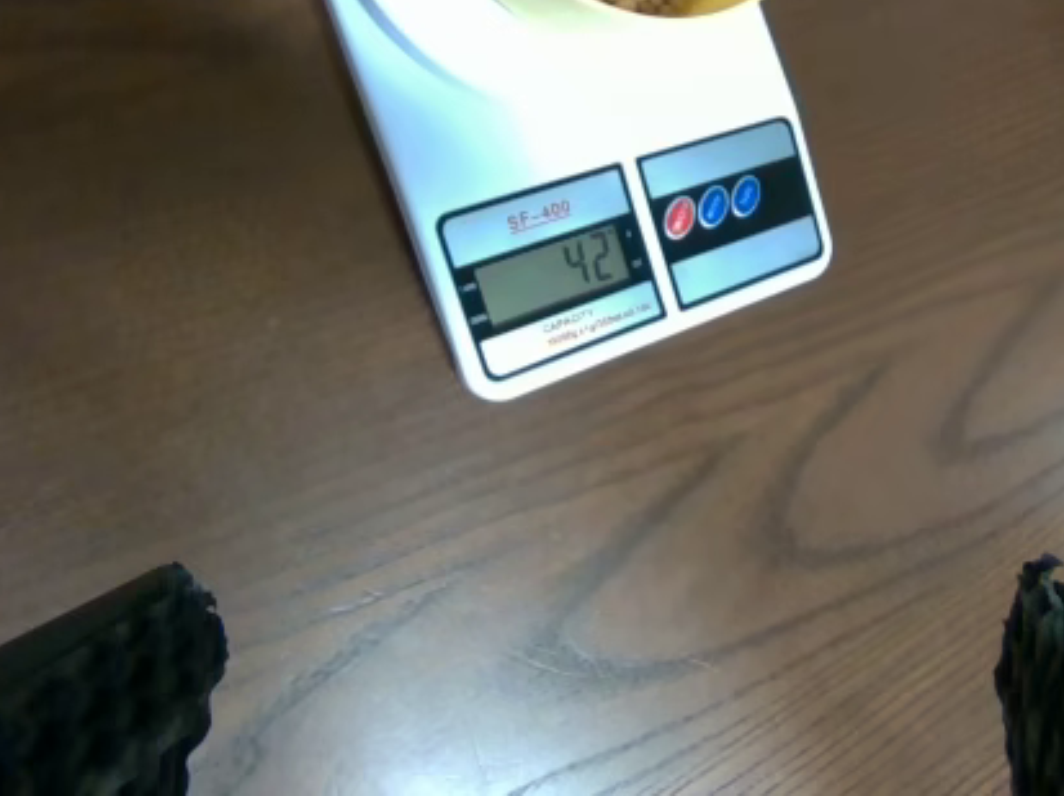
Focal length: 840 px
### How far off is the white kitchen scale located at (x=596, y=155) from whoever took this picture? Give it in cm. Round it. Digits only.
28

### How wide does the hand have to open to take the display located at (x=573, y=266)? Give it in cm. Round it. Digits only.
2

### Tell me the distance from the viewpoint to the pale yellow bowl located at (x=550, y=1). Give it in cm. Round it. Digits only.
22

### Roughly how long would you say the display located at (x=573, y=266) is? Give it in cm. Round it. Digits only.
5

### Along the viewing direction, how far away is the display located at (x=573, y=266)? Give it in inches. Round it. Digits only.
11

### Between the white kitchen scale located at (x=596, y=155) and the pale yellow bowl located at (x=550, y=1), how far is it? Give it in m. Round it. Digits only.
0.07

